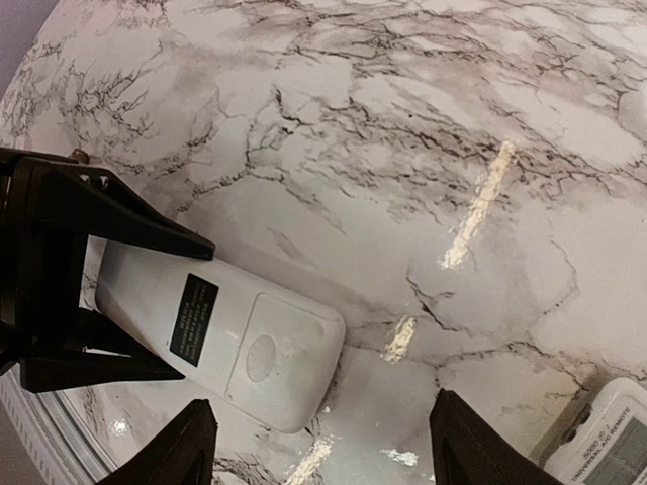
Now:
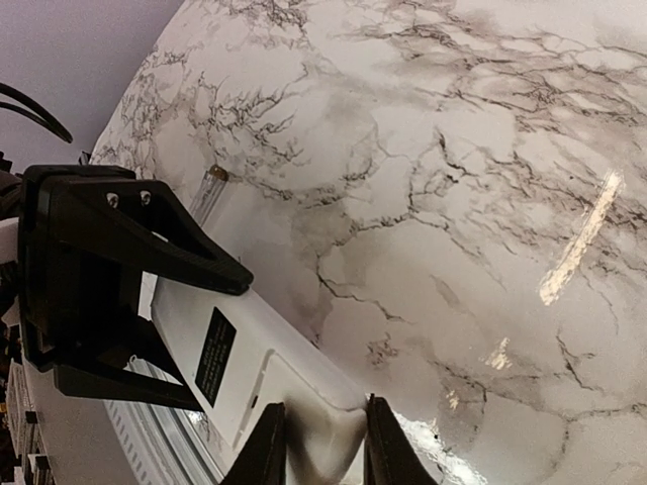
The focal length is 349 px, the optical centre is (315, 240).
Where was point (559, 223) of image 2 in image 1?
[398, 162]
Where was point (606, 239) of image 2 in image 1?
[452, 173]
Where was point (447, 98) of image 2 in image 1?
[286, 55]
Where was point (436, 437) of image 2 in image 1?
hidden
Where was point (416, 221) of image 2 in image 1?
[252, 177]
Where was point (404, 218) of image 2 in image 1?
[242, 175]
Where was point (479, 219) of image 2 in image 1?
[314, 167]
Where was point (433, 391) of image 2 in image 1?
hidden
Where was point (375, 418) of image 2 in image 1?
on the gripper
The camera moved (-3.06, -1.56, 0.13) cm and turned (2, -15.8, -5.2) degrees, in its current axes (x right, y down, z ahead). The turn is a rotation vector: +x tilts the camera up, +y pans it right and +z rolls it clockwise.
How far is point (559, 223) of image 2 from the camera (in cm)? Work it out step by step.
Same point in image 1: (398, 162)
Lens distortion: too large to triangulate
Depth by eye ≈ 12.5 cm
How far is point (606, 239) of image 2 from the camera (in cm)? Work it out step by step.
Same point in image 1: (452, 173)
Lens distortion: too large to triangulate
Depth by eye ≈ 11.1 cm
